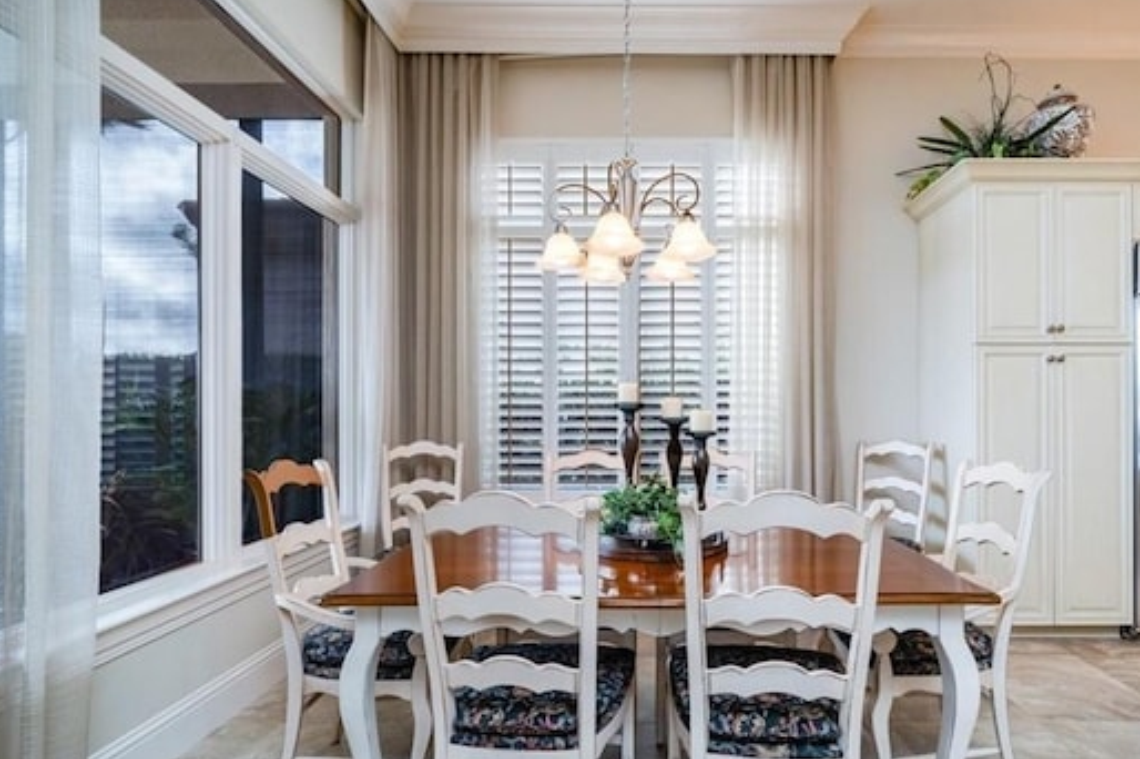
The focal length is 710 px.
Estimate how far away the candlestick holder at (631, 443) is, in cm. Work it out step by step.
Edges: (630, 403), (630, 484)
True size ≈ 26.8 cm
Size in the image = 484 - 403 = 81 px
Depth = focal length × true size / size in the image = 710 × 26.8 / 81 = 234.9 cm
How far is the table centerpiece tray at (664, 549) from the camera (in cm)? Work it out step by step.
Edges: (601, 550), (728, 549)
True size ≈ 38.0 cm
Size in the image = √((728 - 601)² + (550 - 549)²) = 127 px
Depth = focal length × true size / size in the image = 710 × 38.0 / 127 = 212.4 cm
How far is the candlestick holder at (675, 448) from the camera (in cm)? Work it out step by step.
Edges: (669, 417), (677, 487)
True size ≈ 22.7 cm
Size in the image = √((677 - 669)² + (487 - 417)²) = 70 px
Depth = focal length × true size / size in the image = 710 × 22.7 / 70 = 230.2 cm
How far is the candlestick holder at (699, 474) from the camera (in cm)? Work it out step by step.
Edges: (703, 430), (700, 508)
True size ≈ 24.5 cm
Size in the image = √((703 - 700)² + (508 - 430)²) = 78 px
Depth = focal length × true size / size in the image = 710 × 24.5 / 78 = 223.0 cm
